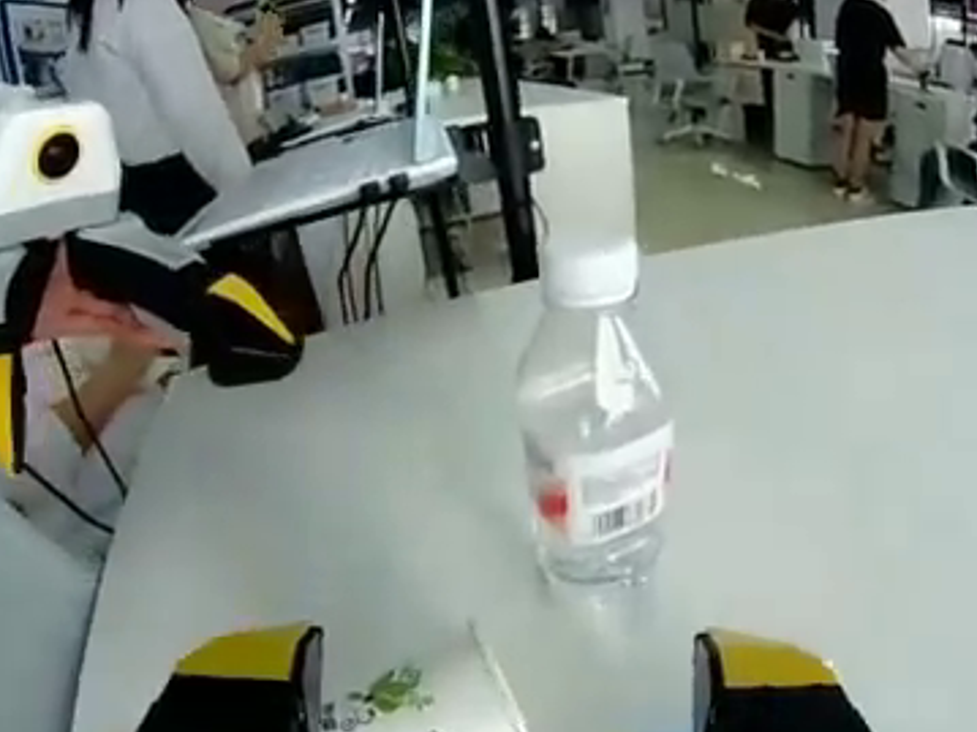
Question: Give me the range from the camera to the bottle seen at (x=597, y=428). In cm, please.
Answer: 19.2

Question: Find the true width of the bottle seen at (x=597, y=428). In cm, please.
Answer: 5.3

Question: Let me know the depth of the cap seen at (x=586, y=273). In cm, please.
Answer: 17.2

